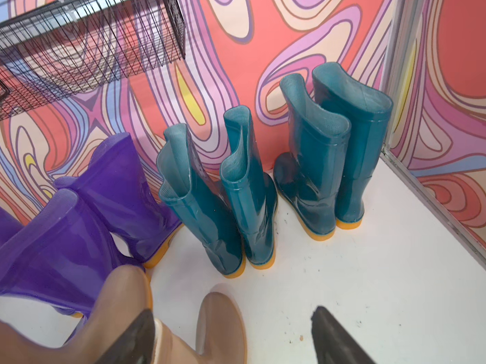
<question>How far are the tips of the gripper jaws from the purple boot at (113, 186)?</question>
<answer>15.4 inches</answer>
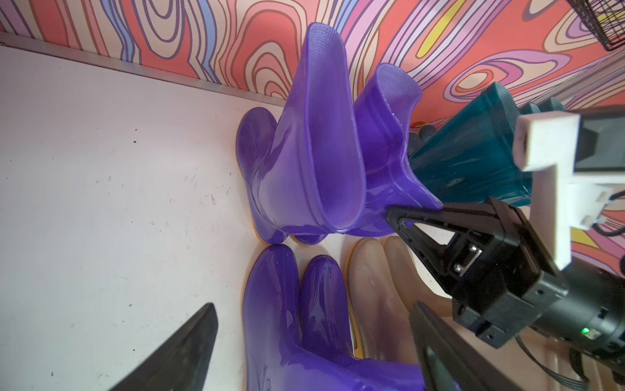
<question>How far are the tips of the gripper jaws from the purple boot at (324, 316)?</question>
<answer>10.3 inches</answer>
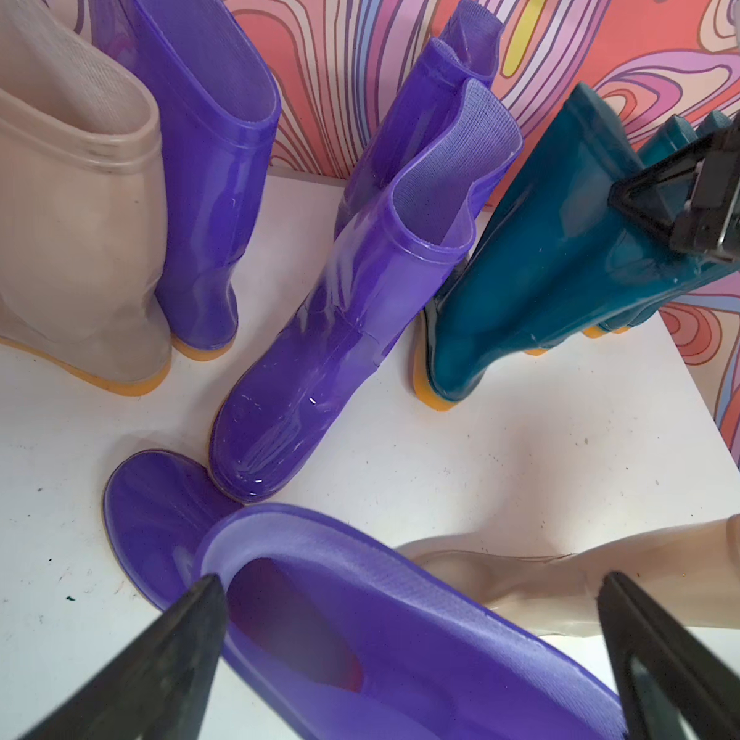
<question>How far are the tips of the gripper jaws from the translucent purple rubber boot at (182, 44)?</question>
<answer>9.5 inches</answer>
